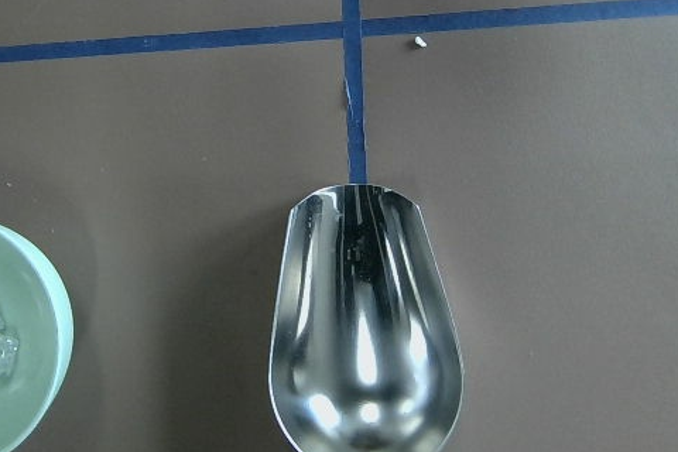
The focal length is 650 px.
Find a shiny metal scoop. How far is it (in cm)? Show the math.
Pixel: (366, 362)
Endpoints: (273, 336), (455, 336)
Size in the image = 455 - 273 = 182 px
True size ≈ 9.3 cm
Depth = focal length · true size / size in the image = 650 · 9.3 / 182 = 33.2 cm
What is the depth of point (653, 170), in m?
0.351
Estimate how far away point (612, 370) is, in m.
0.350
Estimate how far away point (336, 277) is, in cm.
34.8
